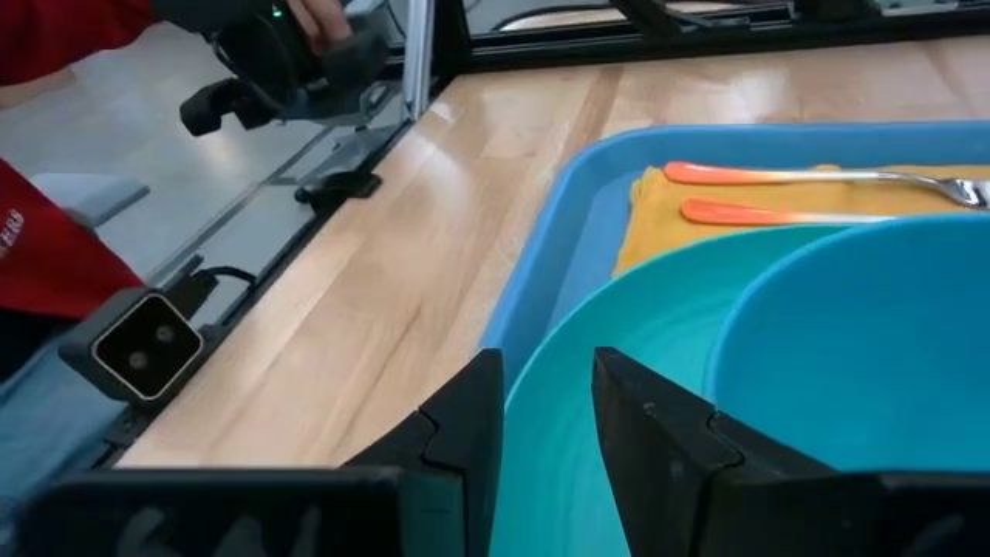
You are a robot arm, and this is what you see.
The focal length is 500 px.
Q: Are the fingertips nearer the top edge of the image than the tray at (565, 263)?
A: No.
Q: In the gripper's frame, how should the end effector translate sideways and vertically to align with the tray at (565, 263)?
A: It's 2.7 cm to the right and 3.3 cm down.
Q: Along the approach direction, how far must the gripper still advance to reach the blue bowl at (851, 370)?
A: That'd be 3.3 cm.
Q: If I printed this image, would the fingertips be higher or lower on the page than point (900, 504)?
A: The fingertips are higher in the image.
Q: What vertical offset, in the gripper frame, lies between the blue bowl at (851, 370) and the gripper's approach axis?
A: Looks like 2.0 cm down.
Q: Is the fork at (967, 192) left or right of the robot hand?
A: The fork at (967, 192)? right.
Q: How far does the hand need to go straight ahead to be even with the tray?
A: 16.9 cm or so.
